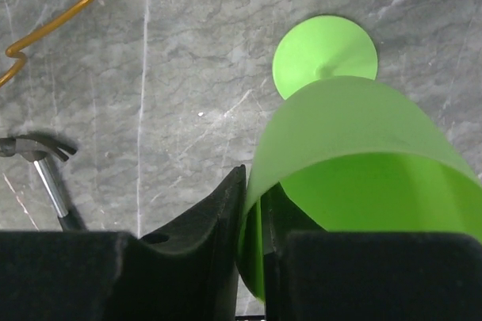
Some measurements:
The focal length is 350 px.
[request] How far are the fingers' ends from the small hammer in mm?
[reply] 242
